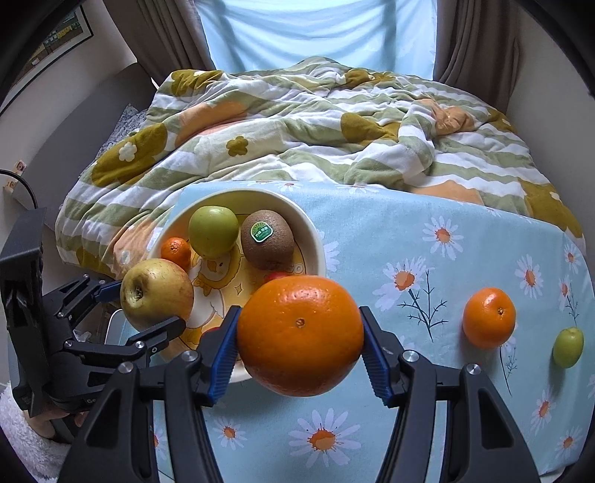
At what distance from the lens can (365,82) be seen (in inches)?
28.56

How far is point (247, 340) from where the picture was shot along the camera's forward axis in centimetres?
8.9

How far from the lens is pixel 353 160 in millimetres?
532

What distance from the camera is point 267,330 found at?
86 mm

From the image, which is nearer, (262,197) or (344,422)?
(344,422)

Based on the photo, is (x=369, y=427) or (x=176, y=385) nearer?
(x=176, y=385)

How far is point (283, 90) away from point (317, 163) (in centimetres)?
40.1

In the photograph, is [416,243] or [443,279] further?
[416,243]

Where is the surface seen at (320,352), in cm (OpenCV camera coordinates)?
(0.8, 3.7, 8.0)

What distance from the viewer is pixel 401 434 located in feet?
0.13

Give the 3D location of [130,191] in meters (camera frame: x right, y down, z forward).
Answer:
(-0.544, -0.202, 0.577)

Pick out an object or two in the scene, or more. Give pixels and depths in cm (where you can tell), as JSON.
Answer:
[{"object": "rumpled flowered blanket", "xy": [298, 123], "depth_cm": 57.8}, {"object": "light blue daisy cloth", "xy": [409, 242], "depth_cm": 22.3}, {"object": "bowl", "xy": [318, 245], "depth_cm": 19.6}, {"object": "small green fruit", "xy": [568, 347]}]

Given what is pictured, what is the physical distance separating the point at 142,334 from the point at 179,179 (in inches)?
23.72

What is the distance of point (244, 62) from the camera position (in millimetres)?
1014

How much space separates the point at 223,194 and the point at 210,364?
0.21 meters

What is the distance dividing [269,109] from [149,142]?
1.428ft

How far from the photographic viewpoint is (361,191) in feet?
0.87

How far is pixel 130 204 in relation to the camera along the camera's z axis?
572mm
